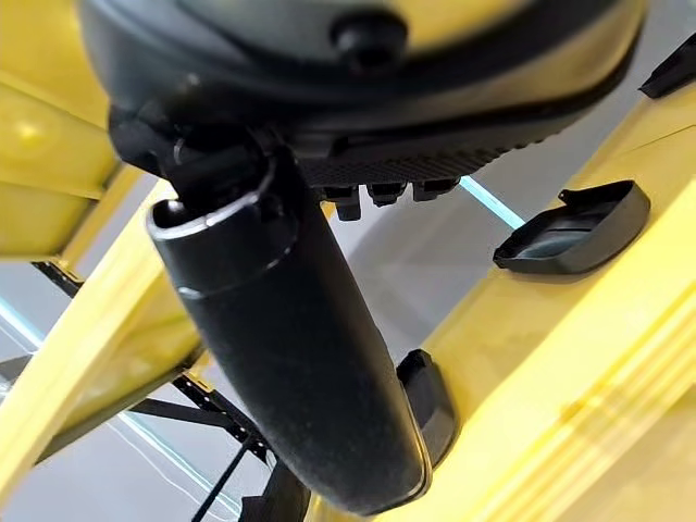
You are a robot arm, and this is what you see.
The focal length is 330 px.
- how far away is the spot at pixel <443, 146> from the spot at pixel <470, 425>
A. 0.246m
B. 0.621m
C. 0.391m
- C. 0.391m
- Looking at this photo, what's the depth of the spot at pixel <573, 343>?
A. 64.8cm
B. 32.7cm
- B. 32.7cm
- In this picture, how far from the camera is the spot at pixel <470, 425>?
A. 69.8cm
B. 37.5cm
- B. 37.5cm
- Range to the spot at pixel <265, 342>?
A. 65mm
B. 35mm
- A. 65mm
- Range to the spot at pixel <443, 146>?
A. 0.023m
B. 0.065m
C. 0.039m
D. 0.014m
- B. 0.065m
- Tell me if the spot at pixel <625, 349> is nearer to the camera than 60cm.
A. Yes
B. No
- A. Yes
